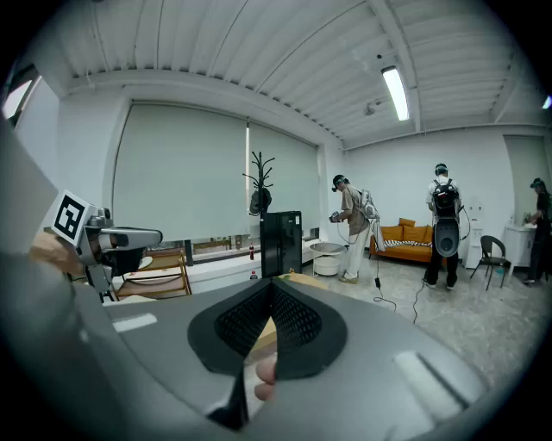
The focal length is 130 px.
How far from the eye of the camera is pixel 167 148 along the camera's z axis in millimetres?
1213

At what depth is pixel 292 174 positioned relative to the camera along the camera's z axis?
229.9cm

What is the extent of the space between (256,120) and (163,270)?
8.236 ft

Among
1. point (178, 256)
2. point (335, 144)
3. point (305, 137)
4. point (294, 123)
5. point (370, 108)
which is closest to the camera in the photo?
point (178, 256)

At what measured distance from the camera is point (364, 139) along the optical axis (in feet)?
8.27

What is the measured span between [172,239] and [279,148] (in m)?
2.10

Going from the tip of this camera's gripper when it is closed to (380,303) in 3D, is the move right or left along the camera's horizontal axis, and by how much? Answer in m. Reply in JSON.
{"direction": "right", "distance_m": 1.201}

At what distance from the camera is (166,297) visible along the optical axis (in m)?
1.00

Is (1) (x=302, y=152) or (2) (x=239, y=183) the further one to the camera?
(1) (x=302, y=152)

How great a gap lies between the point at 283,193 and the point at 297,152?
3.041ft

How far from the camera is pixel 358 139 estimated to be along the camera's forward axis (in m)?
2.64

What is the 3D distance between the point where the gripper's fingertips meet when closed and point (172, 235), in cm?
168.0

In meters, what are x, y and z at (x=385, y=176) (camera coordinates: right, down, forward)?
(2.520, -0.836, 2.330)

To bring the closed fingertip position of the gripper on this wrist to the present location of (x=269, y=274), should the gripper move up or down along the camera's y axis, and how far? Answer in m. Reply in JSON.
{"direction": "down", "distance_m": 0.666}

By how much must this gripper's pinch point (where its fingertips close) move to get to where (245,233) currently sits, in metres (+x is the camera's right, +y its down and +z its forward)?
(-0.396, 0.240, 1.708)

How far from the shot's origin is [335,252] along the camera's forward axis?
1.70m

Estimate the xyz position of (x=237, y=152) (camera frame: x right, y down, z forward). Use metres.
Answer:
(-0.513, -0.874, 1.721)

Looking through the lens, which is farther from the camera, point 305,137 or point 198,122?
point 305,137

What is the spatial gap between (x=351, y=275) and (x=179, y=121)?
3.10 meters

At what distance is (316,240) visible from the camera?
2.69 metres

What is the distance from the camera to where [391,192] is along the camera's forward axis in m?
2.27

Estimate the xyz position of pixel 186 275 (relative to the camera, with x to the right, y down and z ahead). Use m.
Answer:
(-0.857, 0.612, 1.073)

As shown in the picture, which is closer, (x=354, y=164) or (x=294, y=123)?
(x=294, y=123)

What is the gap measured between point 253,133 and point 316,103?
1.20m

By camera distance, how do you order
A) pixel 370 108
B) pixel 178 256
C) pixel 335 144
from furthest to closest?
pixel 335 144
pixel 370 108
pixel 178 256

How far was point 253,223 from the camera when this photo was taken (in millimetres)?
1880

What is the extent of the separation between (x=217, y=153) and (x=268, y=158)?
80.1cm
